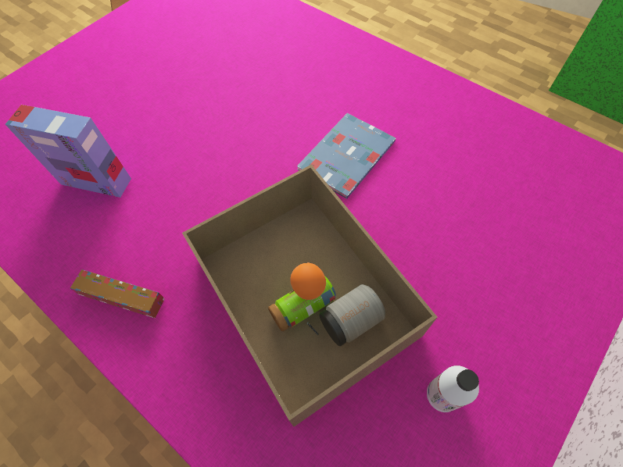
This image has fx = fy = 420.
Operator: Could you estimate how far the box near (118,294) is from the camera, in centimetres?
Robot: 84.4
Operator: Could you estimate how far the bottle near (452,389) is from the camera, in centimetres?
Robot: 65.9
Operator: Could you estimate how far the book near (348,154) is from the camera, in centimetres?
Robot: 103.7
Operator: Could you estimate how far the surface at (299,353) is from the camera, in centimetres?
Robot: 81.3
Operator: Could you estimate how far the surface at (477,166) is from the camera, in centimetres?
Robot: 102.5
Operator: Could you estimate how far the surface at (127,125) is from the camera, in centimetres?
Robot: 111.9
